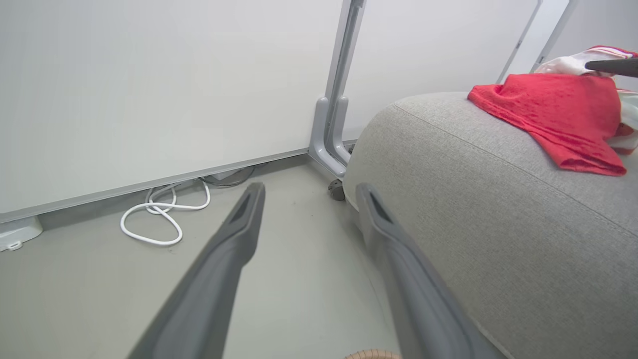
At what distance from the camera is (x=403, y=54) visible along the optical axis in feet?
2.52

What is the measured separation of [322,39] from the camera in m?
0.58

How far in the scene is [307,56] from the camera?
0.59 m

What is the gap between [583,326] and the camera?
0.24 meters

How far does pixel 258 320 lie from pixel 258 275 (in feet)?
0.28

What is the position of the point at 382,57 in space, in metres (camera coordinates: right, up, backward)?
(0.190, 0.342, -0.727)

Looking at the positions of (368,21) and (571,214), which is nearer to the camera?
(571,214)

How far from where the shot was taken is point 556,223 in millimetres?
255

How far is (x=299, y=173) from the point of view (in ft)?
2.56

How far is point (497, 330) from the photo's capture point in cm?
31.3

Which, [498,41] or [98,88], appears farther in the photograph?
[498,41]

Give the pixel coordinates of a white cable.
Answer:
[154,214]

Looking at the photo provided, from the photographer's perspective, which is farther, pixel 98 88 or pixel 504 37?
pixel 504 37

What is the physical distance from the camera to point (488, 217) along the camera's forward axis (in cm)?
30.4

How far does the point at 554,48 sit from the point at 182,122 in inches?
62.76

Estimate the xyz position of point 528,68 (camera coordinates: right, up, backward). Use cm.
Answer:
(106.9, 52.7, -119.6)

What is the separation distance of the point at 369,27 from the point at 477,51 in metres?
0.65

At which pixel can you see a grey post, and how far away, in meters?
(332,130), 0.771 meters

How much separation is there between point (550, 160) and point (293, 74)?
514 millimetres
